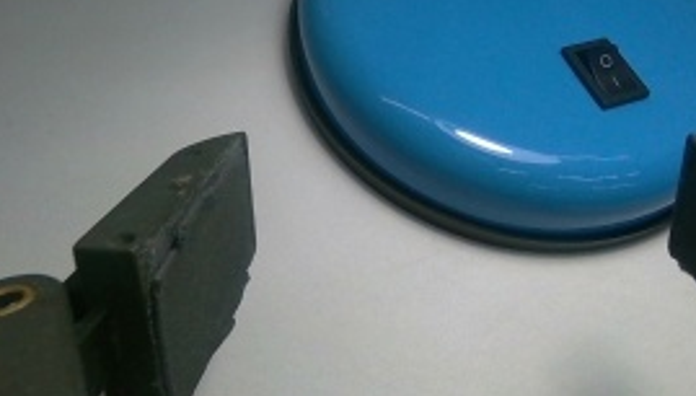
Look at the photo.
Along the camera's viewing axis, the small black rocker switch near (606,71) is 140 mm out.
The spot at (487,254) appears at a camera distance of 141 mm.
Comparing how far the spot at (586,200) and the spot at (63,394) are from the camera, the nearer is the spot at (63,394).
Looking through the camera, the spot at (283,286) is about 135 mm away.
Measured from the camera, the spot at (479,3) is 150 mm away.
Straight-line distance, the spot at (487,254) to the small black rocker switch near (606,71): 58 mm.
